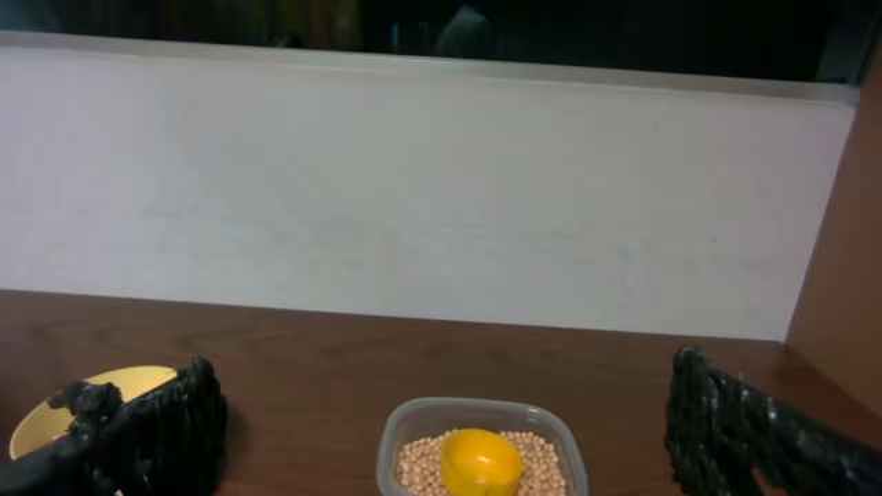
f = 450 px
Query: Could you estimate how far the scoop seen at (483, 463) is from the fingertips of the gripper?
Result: Approx. 31 cm
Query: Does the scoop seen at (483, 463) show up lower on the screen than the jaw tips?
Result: Yes
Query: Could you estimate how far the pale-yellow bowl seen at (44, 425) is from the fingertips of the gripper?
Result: Approx. 41 cm
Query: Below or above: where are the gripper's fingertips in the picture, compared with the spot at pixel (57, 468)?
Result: Above
